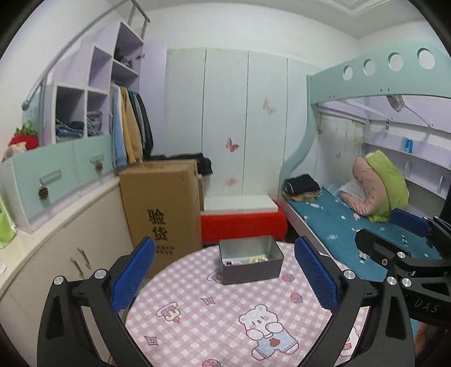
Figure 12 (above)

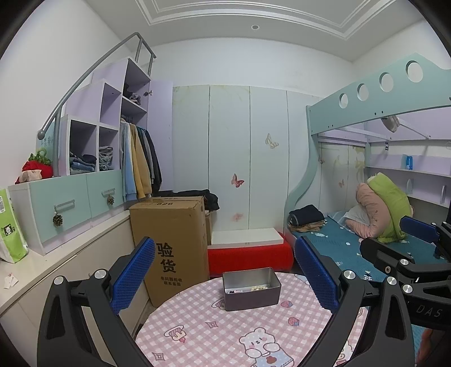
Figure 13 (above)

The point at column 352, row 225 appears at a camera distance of 133.6 cm.
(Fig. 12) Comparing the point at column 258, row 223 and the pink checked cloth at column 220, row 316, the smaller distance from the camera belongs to the pink checked cloth at column 220, row 316.
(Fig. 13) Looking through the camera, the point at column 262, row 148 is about 167.7 cm away.
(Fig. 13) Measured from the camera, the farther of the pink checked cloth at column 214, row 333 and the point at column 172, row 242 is the point at column 172, row 242.
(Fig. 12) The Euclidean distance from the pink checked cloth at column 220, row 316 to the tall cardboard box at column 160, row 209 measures 79.4 cm.
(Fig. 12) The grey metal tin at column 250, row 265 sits 35.7 cm from the camera.
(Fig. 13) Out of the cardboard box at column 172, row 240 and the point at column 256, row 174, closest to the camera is the cardboard box at column 172, row 240.
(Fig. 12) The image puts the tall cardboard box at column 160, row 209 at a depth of 97.3 cm.
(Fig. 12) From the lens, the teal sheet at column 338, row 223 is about 113.0 cm away.
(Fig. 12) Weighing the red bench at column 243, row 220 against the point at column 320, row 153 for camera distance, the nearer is the red bench at column 243, row 220.
